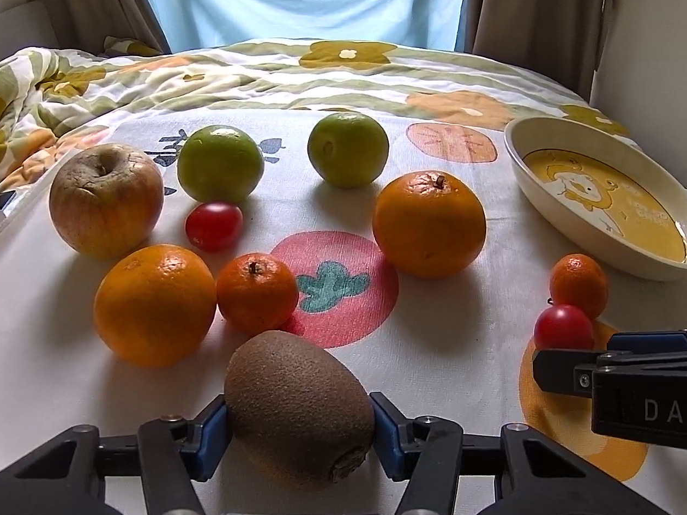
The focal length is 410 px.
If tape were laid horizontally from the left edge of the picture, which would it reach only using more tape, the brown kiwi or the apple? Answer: the brown kiwi
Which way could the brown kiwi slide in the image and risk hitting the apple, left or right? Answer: left
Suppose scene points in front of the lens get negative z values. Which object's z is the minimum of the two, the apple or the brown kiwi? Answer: the apple
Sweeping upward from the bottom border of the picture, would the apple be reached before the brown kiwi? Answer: no
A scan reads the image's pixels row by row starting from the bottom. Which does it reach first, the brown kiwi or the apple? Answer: the brown kiwi
